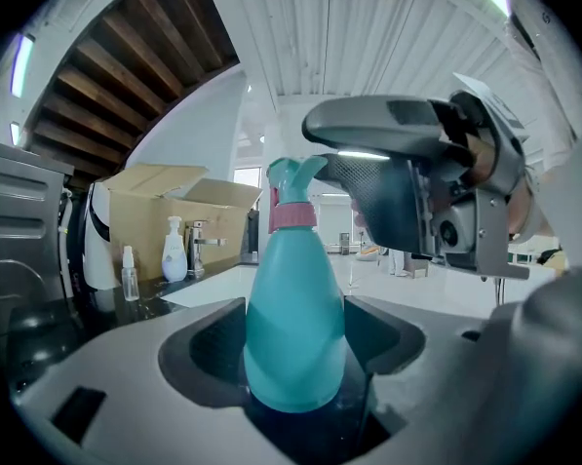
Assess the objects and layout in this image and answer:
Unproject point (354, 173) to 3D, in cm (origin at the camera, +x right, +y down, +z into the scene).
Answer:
(5.4, -5.1, 11.5)

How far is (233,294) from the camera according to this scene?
1.056ft

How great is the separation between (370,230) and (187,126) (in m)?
1.846

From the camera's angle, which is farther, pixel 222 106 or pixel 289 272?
pixel 222 106

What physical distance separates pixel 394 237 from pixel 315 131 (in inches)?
4.01

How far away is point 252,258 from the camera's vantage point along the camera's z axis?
2.487ft

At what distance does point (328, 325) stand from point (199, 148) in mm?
1546

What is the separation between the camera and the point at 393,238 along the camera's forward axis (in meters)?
0.108

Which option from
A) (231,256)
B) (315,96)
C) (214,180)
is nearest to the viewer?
(231,256)

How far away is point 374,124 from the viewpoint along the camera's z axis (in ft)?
0.187

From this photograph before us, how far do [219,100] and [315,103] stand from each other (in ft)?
3.885

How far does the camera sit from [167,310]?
18.6 cm

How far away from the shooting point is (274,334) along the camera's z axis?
0.068 m

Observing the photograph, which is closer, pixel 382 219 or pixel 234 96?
pixel 382 219

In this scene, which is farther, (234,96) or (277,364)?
(234,96)

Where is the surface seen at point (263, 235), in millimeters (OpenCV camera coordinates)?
(-343, 37, 1828)

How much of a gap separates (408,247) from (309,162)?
10.5 cm

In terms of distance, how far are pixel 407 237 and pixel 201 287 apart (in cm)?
43.8

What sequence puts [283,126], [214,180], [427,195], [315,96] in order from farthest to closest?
[283,126]
[315,96]
[214,180]
[427,195]

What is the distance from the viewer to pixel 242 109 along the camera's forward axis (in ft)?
3.630

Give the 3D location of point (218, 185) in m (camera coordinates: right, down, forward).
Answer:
(-0.541, -0.349, 1.008)

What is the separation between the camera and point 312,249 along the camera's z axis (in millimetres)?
80

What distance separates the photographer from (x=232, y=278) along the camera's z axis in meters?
0.453
